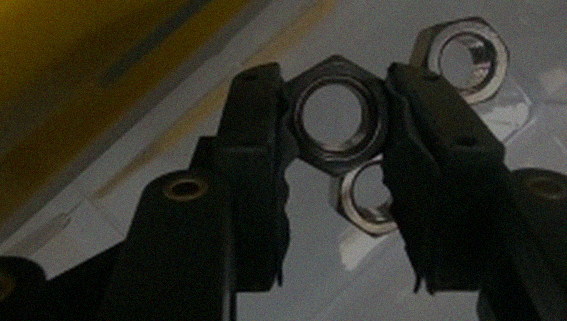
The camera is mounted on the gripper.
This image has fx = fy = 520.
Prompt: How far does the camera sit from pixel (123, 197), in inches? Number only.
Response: 13.8

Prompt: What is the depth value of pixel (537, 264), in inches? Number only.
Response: 2.5

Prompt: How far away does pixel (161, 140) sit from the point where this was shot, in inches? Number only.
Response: 13.4

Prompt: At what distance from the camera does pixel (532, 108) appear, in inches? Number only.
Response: 14.5

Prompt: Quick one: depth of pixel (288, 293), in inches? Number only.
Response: 14.5

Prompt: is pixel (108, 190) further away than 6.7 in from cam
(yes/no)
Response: Yes.

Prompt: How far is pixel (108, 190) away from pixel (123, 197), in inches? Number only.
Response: 0.4

